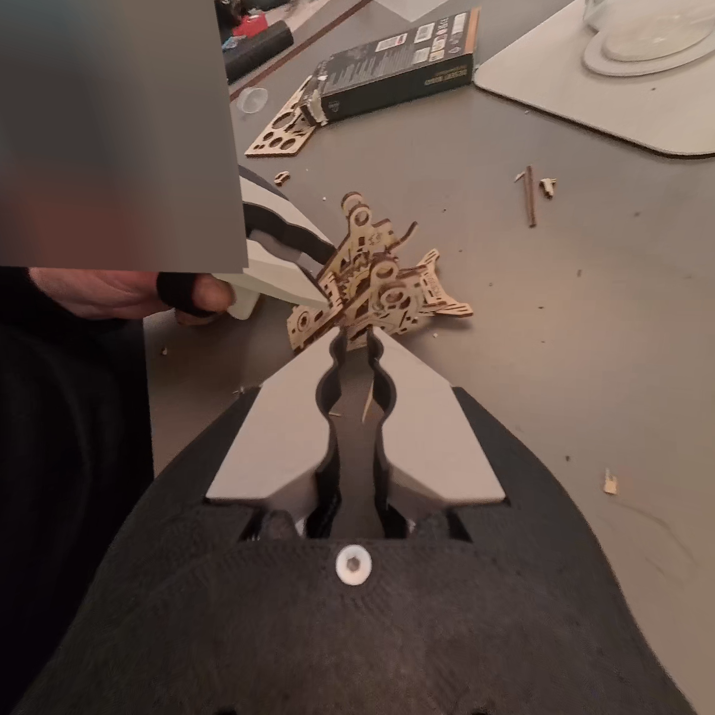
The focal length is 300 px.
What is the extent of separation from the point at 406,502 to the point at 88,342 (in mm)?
294

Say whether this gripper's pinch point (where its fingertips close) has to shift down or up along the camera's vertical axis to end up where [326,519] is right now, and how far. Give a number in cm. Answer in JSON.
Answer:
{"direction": "down", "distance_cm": 10.0}

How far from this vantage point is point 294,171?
1.078ft

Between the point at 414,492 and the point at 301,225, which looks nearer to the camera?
the point at 414,492

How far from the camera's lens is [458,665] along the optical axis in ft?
0.130

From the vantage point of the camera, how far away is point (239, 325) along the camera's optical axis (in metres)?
0.247

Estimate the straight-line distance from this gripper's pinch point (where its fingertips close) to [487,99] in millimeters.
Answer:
273

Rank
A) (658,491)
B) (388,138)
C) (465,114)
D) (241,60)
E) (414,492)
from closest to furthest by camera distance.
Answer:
(414,492), (658,491), (465,114), (388,138), (241,60)

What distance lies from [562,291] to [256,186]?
19.9cm

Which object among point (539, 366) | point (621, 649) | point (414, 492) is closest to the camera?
point (621, 649)

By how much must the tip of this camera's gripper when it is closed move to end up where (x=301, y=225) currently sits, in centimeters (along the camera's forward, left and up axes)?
(3.3, 3.5, 6.7)

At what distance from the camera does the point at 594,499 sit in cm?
12.6

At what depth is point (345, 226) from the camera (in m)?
0.259

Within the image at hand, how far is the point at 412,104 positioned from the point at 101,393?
391mm

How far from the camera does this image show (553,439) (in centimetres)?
14.0

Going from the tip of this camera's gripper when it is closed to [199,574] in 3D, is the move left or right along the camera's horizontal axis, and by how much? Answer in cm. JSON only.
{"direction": "left", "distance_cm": 2.6}

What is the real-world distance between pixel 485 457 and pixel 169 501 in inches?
2.79

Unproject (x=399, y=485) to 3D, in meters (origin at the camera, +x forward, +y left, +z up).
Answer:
(0.069, -0.010, -0.030)

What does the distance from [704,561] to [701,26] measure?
0.336 meters

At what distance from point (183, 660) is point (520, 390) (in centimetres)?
15.8

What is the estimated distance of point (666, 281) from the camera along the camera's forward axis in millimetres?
154

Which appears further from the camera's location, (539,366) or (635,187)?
(635,187)

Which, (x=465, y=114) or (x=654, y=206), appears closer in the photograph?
(x=654, y=206)

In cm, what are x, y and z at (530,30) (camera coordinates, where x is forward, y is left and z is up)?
(28.7, -16.5, 31.3)

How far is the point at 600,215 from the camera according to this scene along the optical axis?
0.182 metres

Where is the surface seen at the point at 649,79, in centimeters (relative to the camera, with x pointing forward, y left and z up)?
(21.1, -20.5, 19.5)

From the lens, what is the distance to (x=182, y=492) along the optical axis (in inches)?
2.52
